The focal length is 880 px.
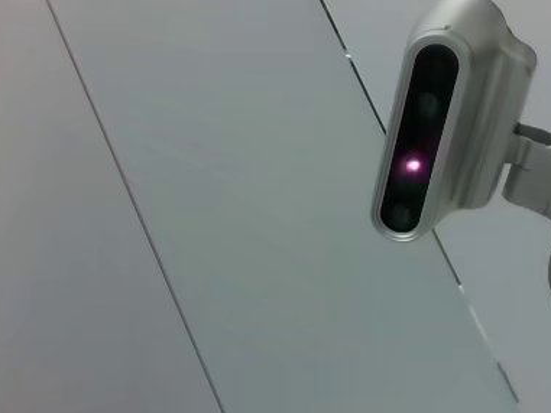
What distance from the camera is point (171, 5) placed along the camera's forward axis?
74.9 cm

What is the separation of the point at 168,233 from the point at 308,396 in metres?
0.17

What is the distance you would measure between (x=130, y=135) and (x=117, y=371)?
187 millimetres

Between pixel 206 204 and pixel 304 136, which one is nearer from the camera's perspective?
pixel 206 204

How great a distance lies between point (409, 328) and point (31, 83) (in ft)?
1.37

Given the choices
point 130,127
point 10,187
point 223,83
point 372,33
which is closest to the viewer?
point 10,187

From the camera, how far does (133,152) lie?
25.31 inches

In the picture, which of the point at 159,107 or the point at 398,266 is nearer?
the point at 159,107

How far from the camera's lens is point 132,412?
0.54 meters

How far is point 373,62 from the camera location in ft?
3.06

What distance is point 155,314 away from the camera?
0.59 meters

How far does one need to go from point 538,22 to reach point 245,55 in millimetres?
275

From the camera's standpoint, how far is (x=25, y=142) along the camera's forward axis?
571 mm

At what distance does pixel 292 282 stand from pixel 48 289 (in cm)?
23.9

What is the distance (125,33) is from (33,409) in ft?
1.05

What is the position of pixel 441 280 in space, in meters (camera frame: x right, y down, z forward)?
(0.166, 0.075, 0.899)

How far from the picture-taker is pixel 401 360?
78.9cm

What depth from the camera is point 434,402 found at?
0.80m

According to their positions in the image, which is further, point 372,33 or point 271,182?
point 372,33

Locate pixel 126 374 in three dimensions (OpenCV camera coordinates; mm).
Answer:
(-95, 108, 552)

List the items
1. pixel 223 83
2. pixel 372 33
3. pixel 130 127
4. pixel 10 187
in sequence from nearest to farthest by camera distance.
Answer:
pixel 10 187 < pixel 130 127 < pixel 223 83 < pixel 372 33

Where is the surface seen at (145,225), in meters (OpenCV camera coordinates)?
(-0.092, 0.014, 0.622)

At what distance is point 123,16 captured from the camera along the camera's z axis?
2.291ft
